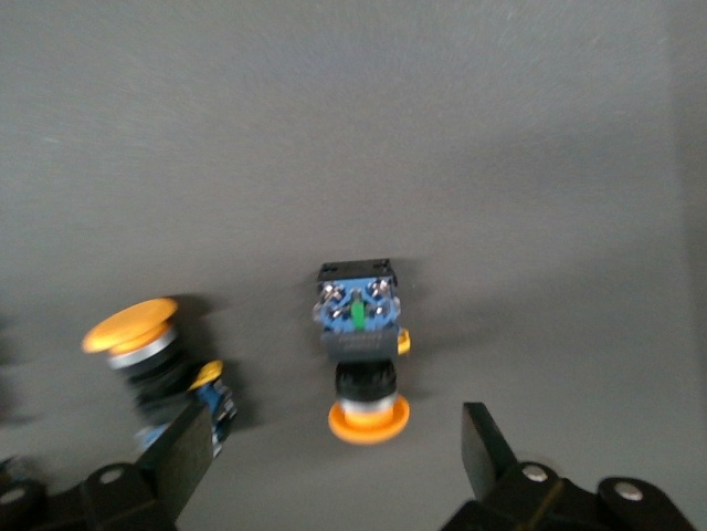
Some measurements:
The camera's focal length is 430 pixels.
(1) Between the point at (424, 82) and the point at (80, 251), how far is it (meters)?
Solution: 0.179 meters
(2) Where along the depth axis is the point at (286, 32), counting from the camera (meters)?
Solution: 0.176 meters
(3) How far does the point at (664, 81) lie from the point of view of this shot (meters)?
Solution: 0.179 meters
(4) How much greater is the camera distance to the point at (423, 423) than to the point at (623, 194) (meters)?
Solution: 0.038 meters
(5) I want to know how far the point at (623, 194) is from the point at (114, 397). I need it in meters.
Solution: 0.276 meters
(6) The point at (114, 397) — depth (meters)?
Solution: 0.229 meters
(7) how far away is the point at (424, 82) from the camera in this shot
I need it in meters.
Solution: 0.181 meters
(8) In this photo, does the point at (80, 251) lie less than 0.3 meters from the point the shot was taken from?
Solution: yep
